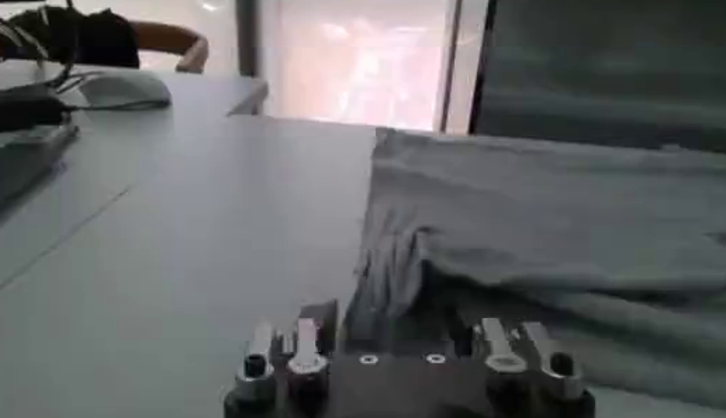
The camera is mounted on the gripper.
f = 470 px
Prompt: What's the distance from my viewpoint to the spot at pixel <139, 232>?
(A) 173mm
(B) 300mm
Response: (B) 300mm

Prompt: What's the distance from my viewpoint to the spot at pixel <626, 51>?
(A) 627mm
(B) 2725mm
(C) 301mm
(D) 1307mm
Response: (D) 1307mm

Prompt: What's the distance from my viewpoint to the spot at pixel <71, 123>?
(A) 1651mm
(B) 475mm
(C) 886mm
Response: (B) 475mm

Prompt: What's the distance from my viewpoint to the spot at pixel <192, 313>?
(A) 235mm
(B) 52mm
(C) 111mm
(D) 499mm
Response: (A) 235mm

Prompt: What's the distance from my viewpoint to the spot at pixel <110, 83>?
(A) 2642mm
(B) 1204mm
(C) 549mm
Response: (C) 549mm

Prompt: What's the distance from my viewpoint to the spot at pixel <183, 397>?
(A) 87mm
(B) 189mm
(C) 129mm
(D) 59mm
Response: (B) 189mm

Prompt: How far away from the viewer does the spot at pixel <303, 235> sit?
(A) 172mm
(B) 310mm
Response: (B) 310mm

